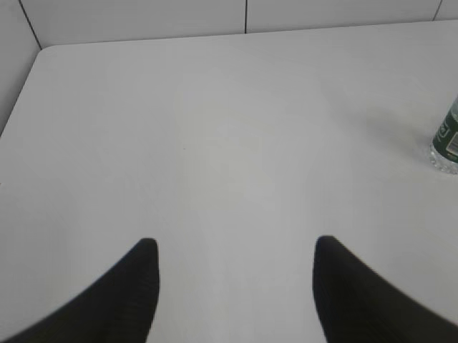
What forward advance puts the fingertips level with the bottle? 312 mm.
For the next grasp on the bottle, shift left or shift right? Right.
